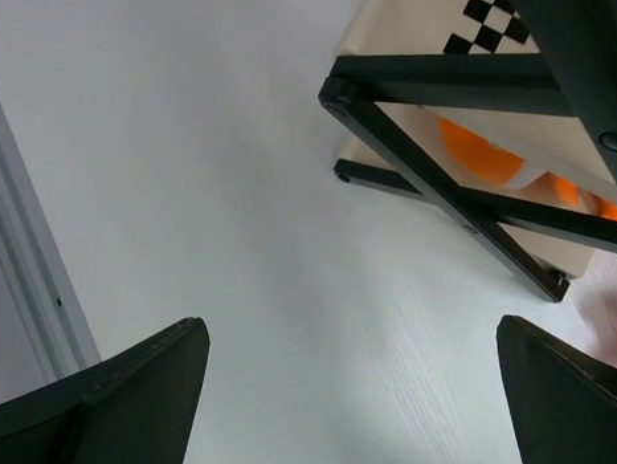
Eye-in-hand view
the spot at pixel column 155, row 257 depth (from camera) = 50 centimetres
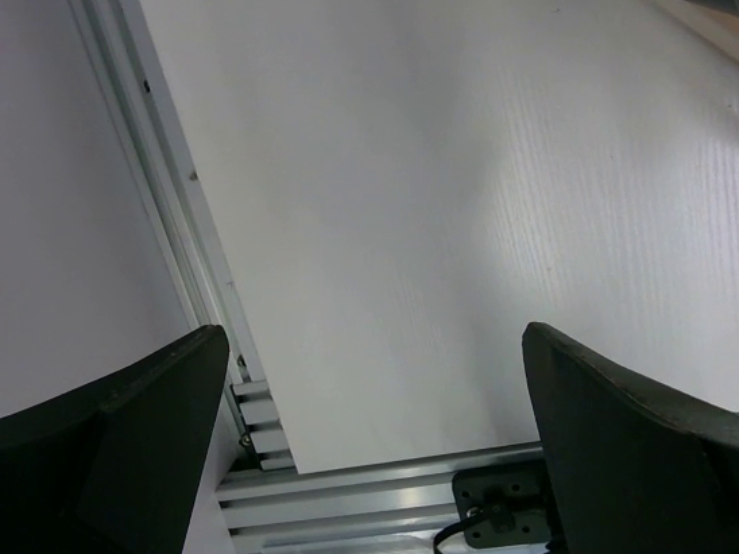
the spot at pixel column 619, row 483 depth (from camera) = 9 centimetres
